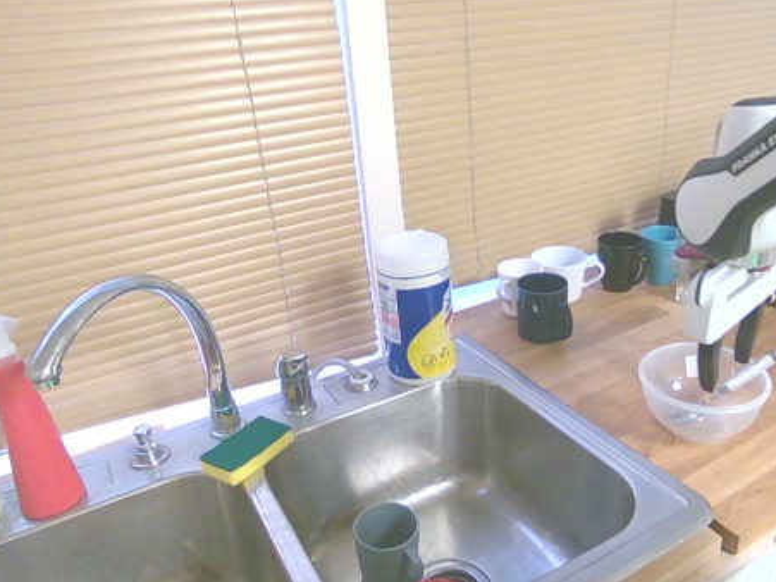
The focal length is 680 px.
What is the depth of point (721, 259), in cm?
64.3
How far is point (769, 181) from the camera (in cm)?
55.8
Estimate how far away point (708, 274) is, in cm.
73.9
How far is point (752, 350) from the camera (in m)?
0.879
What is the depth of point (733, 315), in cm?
78.3
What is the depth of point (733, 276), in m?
0.751
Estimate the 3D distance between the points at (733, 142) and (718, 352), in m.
0.248
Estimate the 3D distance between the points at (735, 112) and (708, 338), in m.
0.243
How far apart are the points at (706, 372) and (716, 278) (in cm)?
14.5
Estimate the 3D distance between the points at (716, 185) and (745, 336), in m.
0.337
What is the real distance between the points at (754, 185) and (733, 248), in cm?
7.2
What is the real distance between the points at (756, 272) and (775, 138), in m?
0.262
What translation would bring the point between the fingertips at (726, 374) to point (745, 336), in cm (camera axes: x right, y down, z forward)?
2.6, -4.8, 0.5
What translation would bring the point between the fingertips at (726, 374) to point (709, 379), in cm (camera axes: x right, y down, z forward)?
-3.8, 0.1, -4.0
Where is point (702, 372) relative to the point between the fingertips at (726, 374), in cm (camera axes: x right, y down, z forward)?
-4.5, -0.7, -3.8
